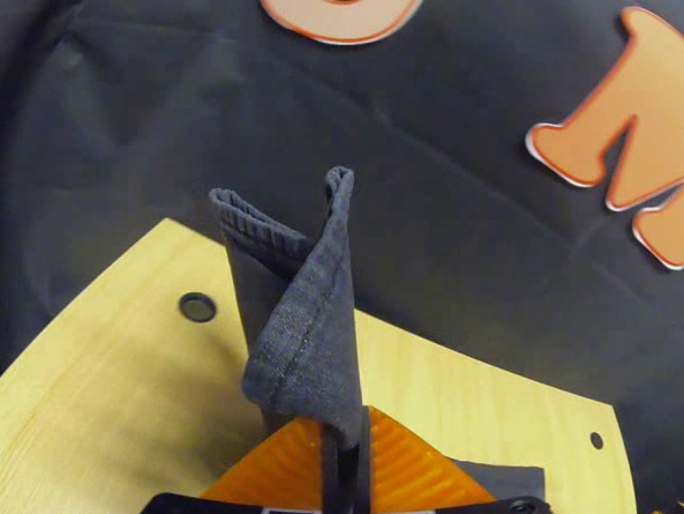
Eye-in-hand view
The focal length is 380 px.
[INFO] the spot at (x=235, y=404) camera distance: 41.3 centimetres
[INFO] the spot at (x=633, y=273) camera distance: 44.1 centimetres
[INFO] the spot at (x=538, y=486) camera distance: 44.4 centimetres
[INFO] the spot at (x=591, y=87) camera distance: 31.8 centimetres
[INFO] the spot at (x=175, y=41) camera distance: 42.1 centimetres
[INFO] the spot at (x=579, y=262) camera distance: 46.5 centimetres
